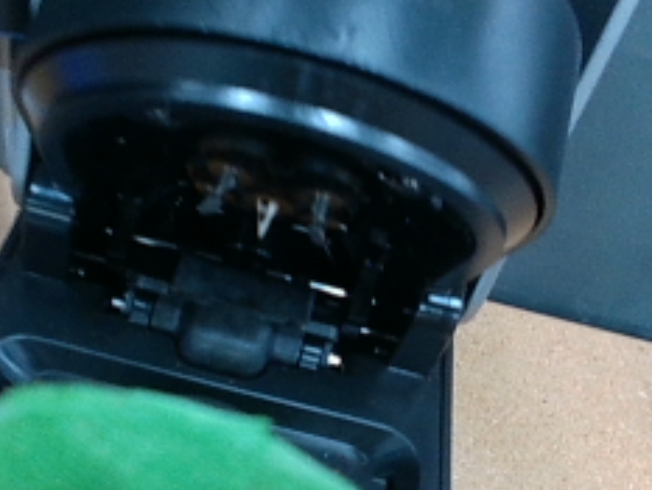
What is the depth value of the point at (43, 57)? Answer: 14.3 cm
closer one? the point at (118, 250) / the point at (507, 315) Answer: the point at (118, 250)
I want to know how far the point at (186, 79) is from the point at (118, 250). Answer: 9.9 cm
